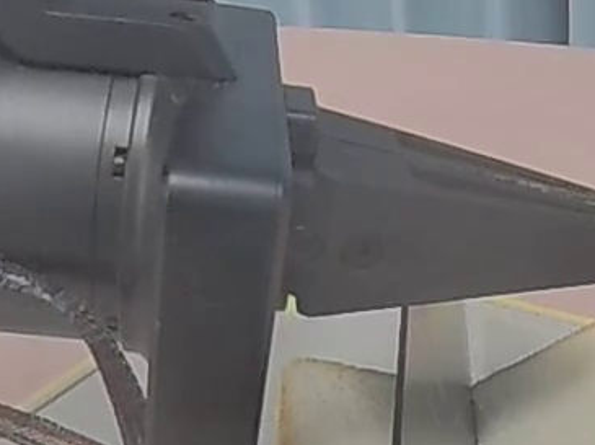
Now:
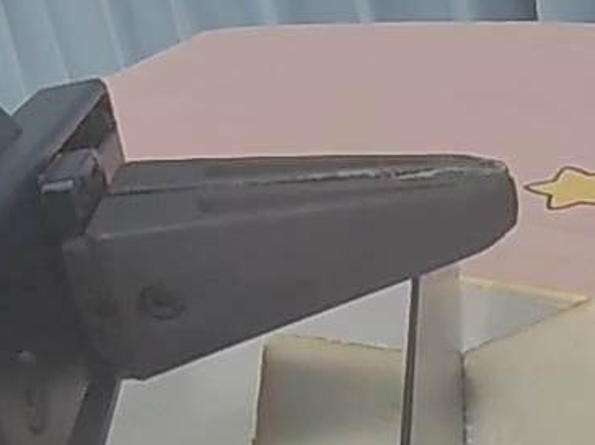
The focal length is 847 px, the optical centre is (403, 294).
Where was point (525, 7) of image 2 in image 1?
[562, 31]
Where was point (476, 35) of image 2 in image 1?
[512, 55]
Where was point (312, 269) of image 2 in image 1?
moved
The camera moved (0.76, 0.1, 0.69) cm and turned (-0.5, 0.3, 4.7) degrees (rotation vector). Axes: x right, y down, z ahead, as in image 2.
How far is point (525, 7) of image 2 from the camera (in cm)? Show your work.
Same point in image 1: (562, 31)
Lens distortion: too large to triangulate
Estimated depth ≈ 106.1 cm
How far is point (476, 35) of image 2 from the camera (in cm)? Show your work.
Same point in image 1: (512, 55)
Lens distortion: too large to triangulate
Estimated depth ≈ 52.8 cm
